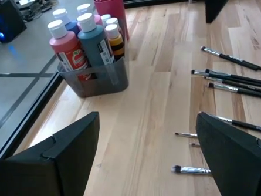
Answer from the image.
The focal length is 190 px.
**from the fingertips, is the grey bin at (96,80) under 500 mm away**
Yes.

